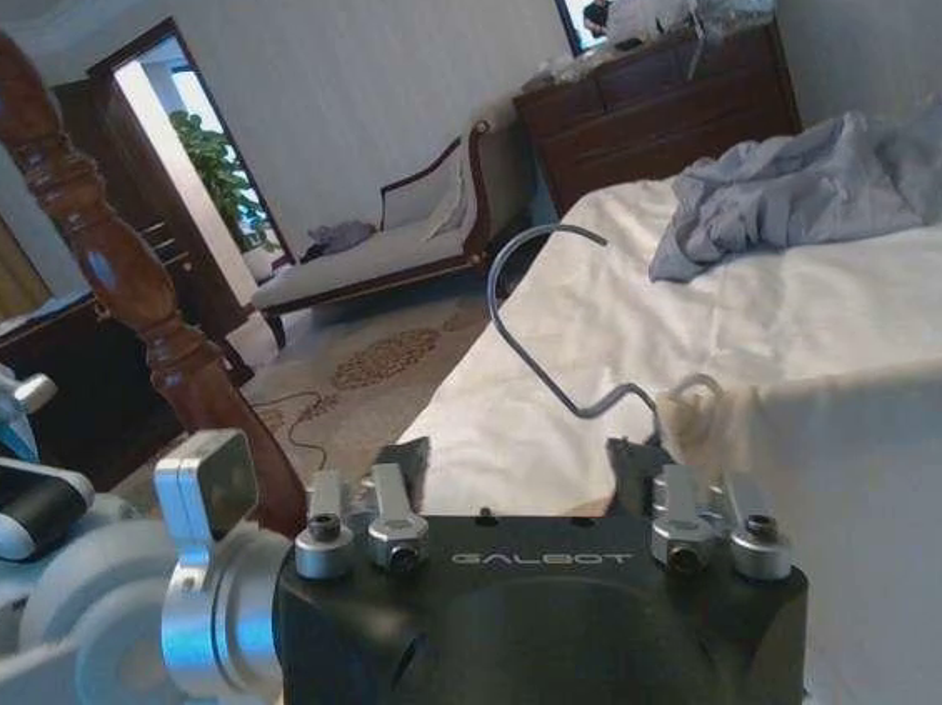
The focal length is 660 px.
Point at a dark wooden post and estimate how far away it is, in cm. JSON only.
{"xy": [4, 92], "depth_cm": 69.2}
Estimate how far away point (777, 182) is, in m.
0.97
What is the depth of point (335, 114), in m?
4.00
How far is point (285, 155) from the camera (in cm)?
426.2
